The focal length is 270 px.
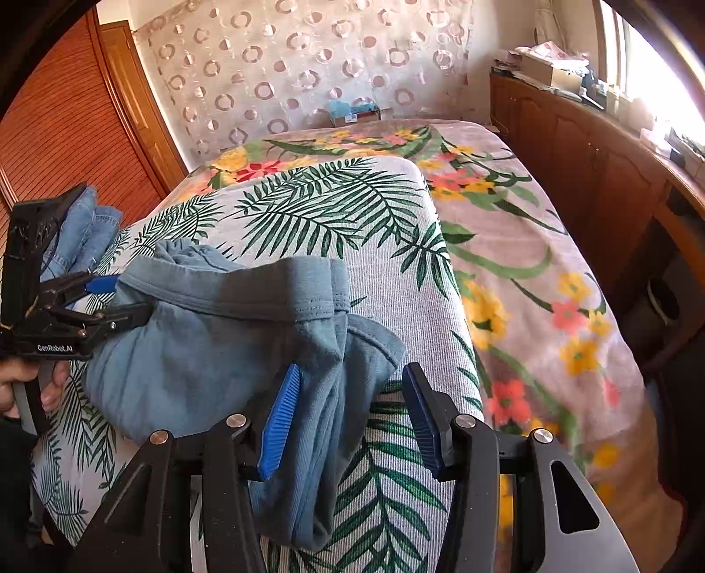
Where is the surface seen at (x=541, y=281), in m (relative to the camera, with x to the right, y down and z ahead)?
(0.367, -0.041, 0.443)

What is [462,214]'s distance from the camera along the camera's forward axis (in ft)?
1.937

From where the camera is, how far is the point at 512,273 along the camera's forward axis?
46.9cm

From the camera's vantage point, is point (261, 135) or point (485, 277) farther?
point (261, 135)

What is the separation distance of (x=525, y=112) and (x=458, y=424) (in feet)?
5.782

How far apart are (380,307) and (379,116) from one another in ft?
5.644

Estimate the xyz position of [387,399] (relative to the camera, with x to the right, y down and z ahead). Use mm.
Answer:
(16, 46, 125)

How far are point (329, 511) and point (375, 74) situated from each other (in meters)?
1.998

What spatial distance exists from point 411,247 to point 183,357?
6.23 inches

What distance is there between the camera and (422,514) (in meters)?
0.089

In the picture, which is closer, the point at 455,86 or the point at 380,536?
the point at 380,536

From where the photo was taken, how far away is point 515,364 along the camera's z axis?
367 millimetres

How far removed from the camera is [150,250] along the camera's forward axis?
0.270 metres

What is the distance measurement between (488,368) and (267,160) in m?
1.106

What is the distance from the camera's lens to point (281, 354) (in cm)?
12.2

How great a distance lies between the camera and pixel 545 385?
0.331 meters

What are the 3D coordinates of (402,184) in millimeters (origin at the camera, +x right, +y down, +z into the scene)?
(46, -107, 231)

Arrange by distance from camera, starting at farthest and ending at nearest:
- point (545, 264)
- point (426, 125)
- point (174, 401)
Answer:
point (426, 125)
point (545, 264)
point (174, 401)

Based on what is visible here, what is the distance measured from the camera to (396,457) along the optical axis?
0.108m

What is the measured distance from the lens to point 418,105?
1445 millimetres

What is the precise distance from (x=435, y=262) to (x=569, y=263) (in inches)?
19.67

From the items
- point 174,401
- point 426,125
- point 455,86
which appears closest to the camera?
point 174,401
